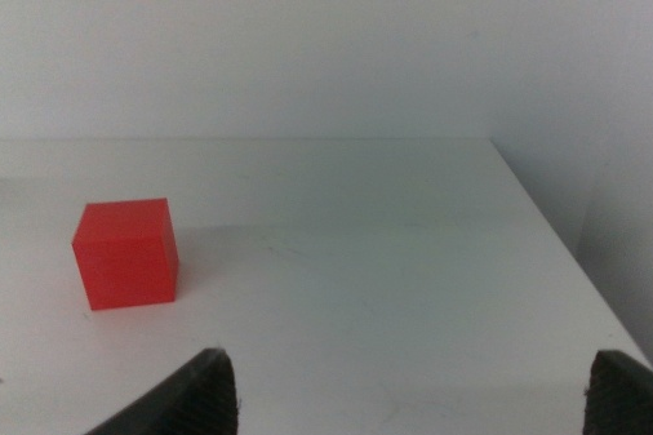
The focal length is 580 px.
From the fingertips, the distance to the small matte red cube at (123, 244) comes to 281 mm.
